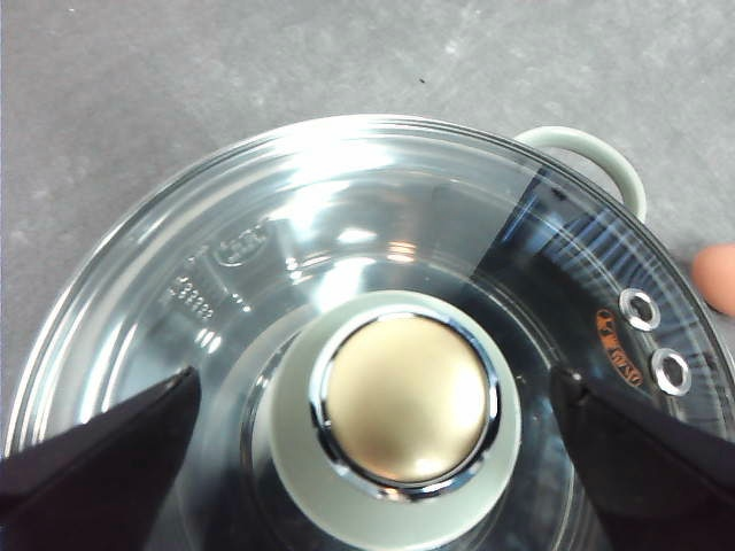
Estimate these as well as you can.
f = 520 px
If this image were rotated a full 360 degrees, on which side of the brown egg @ (713, 266) would the lid @ (315, 215) be, left or right?
[1] left
[2] right
[1]
If the aim is to nudge the lid @ (315, 215) so it ends up nearer the brown egg @ (713, 266), should the gripper contact the lid @ (315, 215) on its left or right side from the camera's perspective?
[1] left
[2] right
[1]
